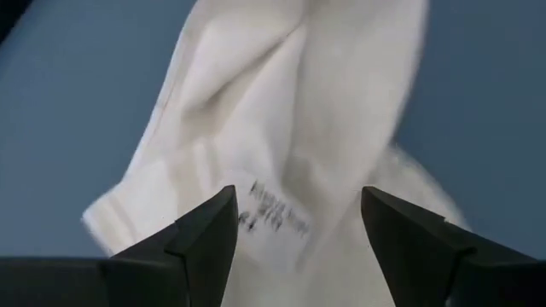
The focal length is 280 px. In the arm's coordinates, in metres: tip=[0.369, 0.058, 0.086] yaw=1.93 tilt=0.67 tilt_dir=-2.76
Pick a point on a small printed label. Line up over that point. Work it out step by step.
Small printed label: pixel (277, 217)
Going straight down, the gripper lands at: (296, 213)
Offset right in the picture ≈ -0.010 m
Offset up in the picture ≈ -0.003 m
Picture right, in the arm's axes = (cos(yaw), sin(yaw)) = (cos(1.93), sin(1.93)) = (-0.352, 0.936)
Picture up, in the arm's axes = (-sin(yaw), cos(yaw)) = (-0.936, -0.352)
Move = offset right × picture right + offset up × picture up = -0.010 × (-0.352, 0.936) + (-0.003) × (-0.936, -0.352) = (0.006, -0.008) m
Goal = tip + move = (0.369, 0.058) + (0.006, -0.008) = (0.375, 0.050) m
Length of the move = √(0.006² + (-0.008)²) = 0.010 m
Lined up already (within 0.02 m)? 0.010 < 0.02, so yes
